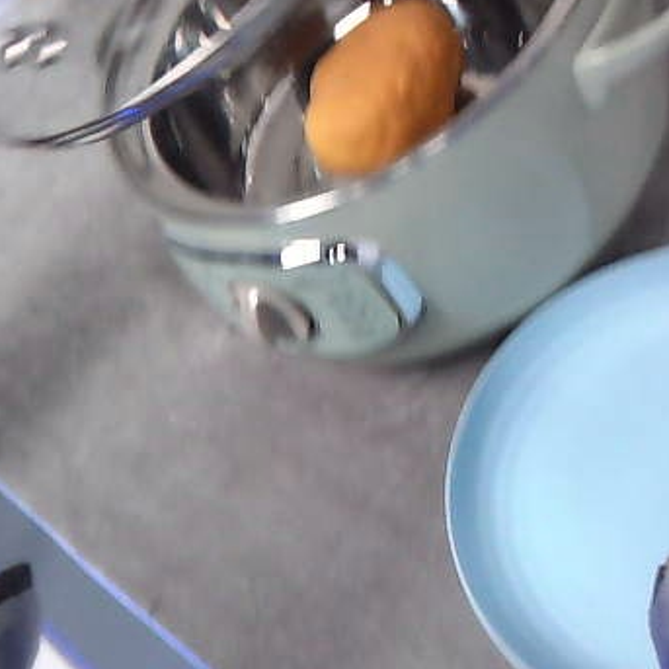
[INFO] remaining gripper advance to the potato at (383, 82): 30 cm.
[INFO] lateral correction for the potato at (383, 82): Right.
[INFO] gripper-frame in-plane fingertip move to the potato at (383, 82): Right: 2 cm, up: 7 cm.
